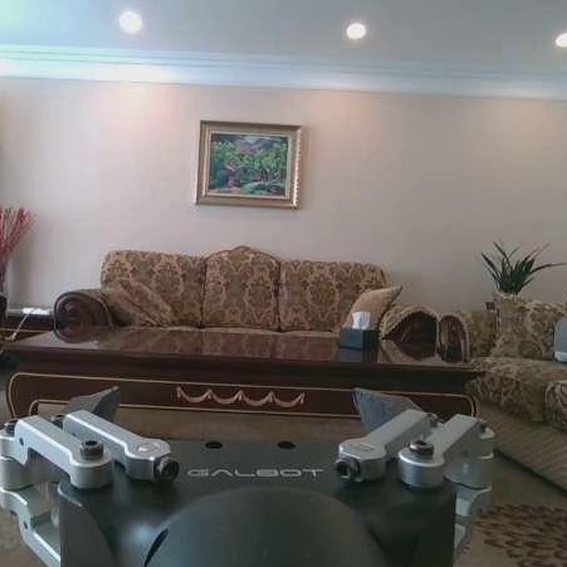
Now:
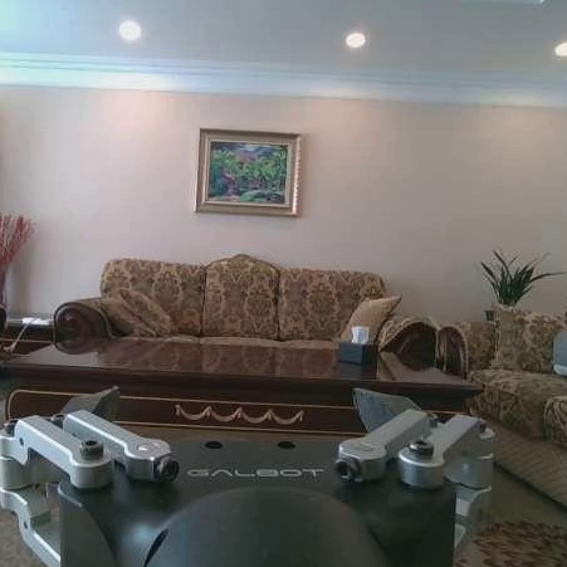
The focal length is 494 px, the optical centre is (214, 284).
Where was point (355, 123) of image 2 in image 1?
[355, 115]
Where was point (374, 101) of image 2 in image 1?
[374, 93]
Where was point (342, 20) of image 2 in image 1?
[343, 12]
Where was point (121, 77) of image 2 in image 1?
[121, 69]
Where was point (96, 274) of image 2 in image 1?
[96, 265]
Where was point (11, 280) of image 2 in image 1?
[12, 273]
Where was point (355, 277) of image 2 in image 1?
[355, 268]
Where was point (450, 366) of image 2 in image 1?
[451, 354]
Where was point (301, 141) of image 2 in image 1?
[301, 133]
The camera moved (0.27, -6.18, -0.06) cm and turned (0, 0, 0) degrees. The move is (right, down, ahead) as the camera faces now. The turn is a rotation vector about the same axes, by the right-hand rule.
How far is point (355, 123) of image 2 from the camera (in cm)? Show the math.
In image 1: (355, 115)
Lens distortion: small
Without the rotation = (355, 115) rotated by (0, 0, 0) degrees = (355, 115)
Disparity in y = 115 − 123 = -8 px, too small to triangulate
Estimated depth ≈ 379.8 cm
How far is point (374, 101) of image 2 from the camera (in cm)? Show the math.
In image 1: (374, 93)
Lens distortion: small
Without the rotation = (374, 93) rotated by (0, 0, 0) degrees = (374, 93)
Disparity in y = 93 − 101 = -8 px, too small to triangulate
Estimated depth ≈ 379.9 cm
